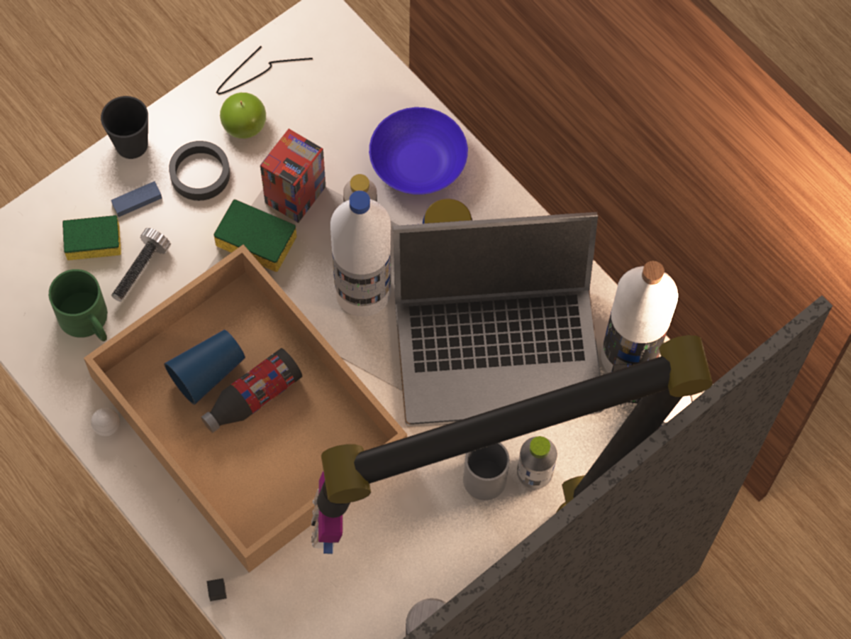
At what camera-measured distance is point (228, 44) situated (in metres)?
4.090

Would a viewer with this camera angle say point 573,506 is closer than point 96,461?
Yes

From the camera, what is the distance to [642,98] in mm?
3035

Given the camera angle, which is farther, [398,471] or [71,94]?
[71,94]

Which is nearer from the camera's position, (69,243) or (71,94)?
(69,243)

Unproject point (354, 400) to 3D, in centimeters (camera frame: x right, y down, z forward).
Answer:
(-10.9, 12.4, 296.4)

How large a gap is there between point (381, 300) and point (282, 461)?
0.294 m

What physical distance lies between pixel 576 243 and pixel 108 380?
0.732 m

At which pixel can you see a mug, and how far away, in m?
(486,471), 2.921 m

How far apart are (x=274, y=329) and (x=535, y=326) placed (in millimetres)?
405

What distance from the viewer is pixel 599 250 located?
356.7 cm

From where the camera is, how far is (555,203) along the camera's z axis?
359.7 centimetres

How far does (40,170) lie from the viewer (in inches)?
156.07

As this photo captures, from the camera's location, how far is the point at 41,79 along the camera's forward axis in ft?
13.285

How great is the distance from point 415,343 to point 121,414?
462 mm

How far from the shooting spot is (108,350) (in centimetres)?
292.2

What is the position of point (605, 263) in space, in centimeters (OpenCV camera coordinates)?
(33.2, -10.4, 358.1)

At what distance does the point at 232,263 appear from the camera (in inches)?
117.74
